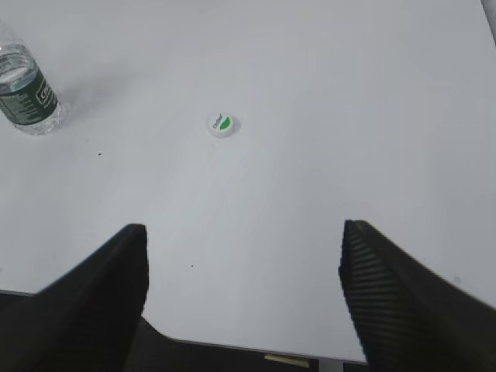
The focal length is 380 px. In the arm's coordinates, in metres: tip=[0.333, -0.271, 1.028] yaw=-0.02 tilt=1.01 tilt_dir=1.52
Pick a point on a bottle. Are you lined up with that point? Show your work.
Bottle: at (29, 104)
Going straight down, the gripper lands at: (229, 363)
Error right in the image ≈ -0.217 m
Error up in the image ≈ 0.246 m
Image right, in the arm's axes = (cos(yaw), sin(yaw)) = (cos(-0.02), sin(-0.02)) = (1.000, -0.020)
Image up, in the arm's axes = (-sin(yaw), cos(yaw)) = (0.020, 1.000)
Move = error right * image right + error up * image up = -0.217 * (1.000, -0.020) + 0.246 * (0.020, 1.000) = (-0.212, 0.250) m
Target = tip + move = (0.333, -0.271) + (-0.212, 0.250) = (0.121, -0.021) m
Length of the move = sqrt((-0.212)^2 + 0.250^2) = 0.328 m
Lined up (within 0.02 m)? 0.328 >= 0.02, so no
